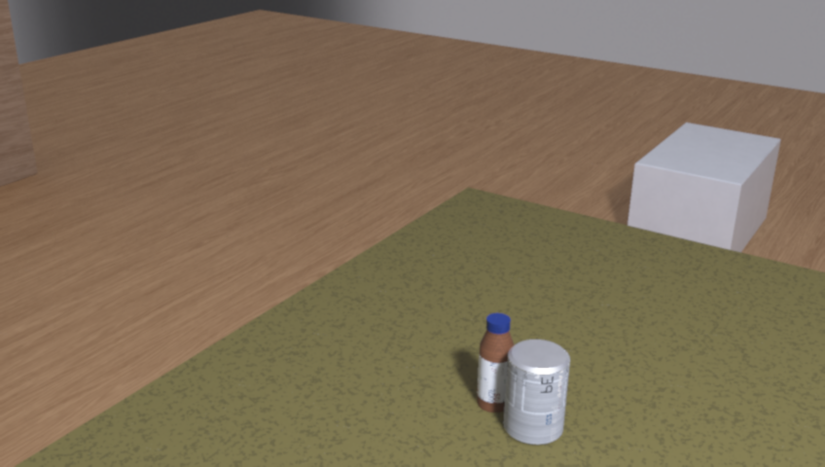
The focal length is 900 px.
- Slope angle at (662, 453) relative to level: 0°
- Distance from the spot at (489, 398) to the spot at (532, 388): 0.103 m
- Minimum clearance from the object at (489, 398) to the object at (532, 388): 0.012 m
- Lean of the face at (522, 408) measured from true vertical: 0°
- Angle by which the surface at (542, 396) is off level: 90°
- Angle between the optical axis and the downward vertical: 65°
